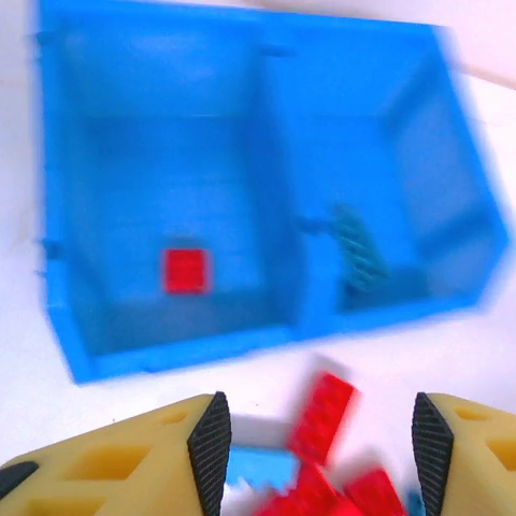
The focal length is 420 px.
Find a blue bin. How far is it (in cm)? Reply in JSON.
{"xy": [294, 145], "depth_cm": 28.1}
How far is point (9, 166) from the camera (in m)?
0.330
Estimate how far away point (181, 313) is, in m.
0.331
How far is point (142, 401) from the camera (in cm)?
30.7
